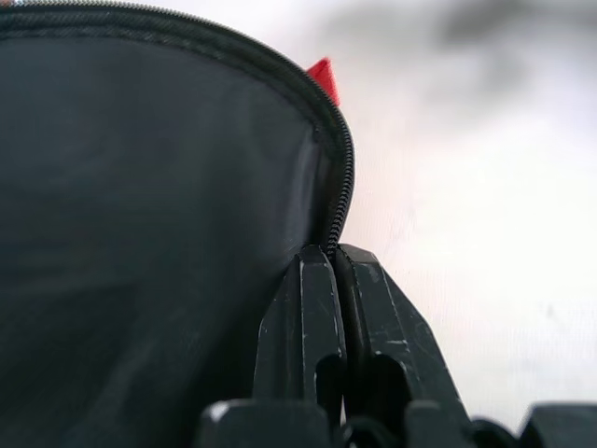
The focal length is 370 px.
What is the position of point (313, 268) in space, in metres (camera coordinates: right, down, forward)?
(0.003, 0.008, 0.075)

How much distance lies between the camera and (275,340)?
0.063 meters

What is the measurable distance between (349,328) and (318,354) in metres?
0.011

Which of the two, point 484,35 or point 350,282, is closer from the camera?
point 350,282

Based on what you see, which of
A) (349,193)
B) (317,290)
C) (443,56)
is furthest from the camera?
(443,56)

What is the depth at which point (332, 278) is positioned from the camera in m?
0.074

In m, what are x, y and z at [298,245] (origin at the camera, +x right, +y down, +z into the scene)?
(0.000, 0.005, 0.099)

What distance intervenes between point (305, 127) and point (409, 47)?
146 mm

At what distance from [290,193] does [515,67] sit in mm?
188

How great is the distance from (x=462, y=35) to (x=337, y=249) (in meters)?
0.215

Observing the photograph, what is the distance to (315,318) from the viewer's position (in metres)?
0.065

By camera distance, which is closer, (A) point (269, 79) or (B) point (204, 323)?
(B) point (204, 323)

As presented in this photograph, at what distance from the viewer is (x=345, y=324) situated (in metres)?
0.069

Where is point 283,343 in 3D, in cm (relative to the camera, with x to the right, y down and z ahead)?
(-0.3, 1.9, 6.2)

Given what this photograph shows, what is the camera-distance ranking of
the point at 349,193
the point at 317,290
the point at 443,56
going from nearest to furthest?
the point at 317,290 → the point at 349,193 → the point at 443,56

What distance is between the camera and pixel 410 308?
2.84 inches

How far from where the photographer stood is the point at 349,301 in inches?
2.82

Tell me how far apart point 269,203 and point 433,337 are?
62mm

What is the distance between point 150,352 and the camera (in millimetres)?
88

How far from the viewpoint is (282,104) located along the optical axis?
133 mm

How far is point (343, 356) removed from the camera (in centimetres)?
6.1

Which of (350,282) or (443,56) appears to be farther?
(443,56)

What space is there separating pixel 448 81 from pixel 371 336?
19.4 centimetres
